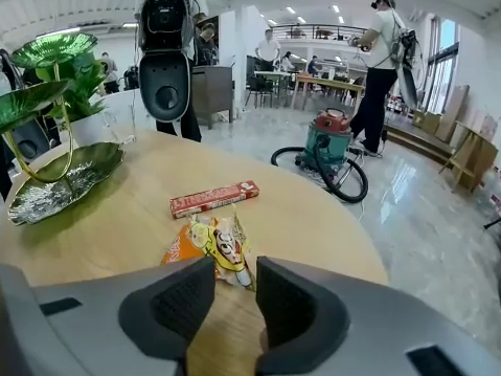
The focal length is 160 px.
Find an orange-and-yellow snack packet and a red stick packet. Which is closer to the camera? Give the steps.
Orange-and-yellow snack packet: at (212, 244), depth ≈ 13.6 cm
Red stick packet: at (214, 198), depth ≈ 20.0 cm
Compare the depths: 13.6 < 20.0
Closer to the camera: orange-and-yellow snack packet
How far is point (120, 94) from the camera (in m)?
2.148
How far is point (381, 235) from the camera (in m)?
0.658
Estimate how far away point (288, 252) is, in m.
0.149
